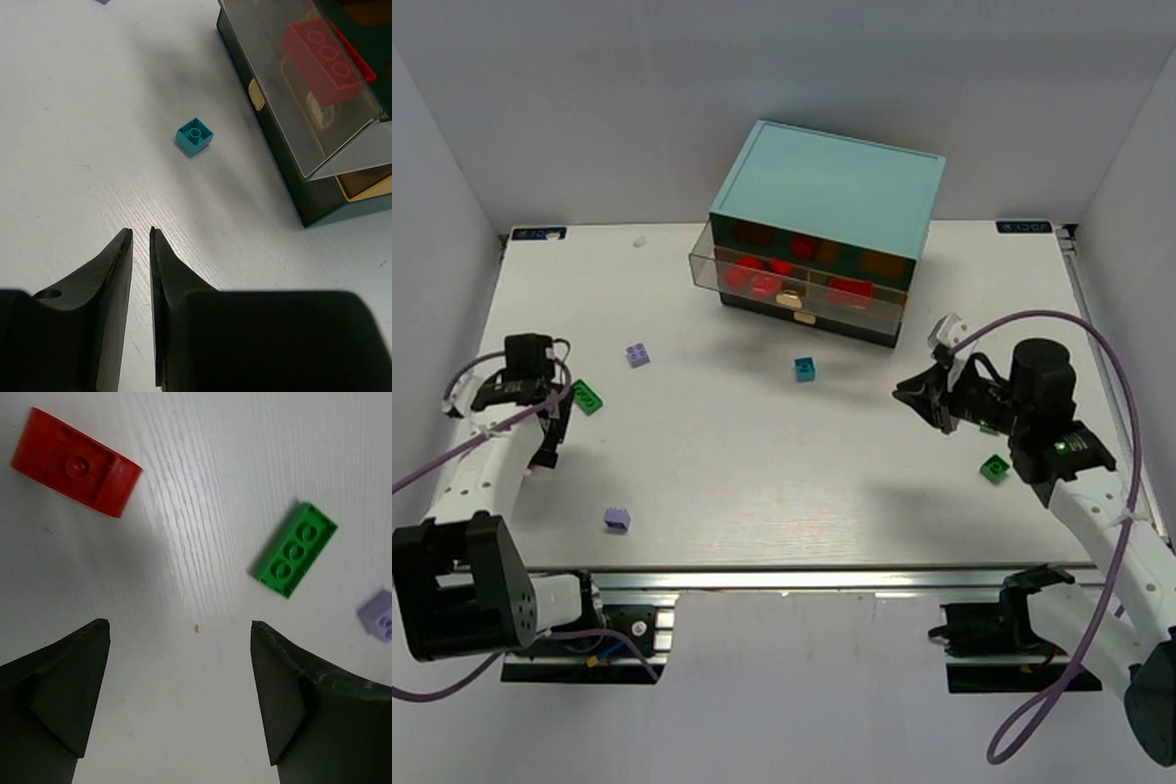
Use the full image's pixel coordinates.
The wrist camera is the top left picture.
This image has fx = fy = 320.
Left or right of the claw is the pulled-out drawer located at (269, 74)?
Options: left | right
right
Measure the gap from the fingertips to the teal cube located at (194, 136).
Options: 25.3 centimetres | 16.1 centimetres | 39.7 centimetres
25.3 centimetres
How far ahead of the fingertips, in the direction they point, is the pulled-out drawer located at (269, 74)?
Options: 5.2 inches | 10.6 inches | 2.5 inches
5.2 inches
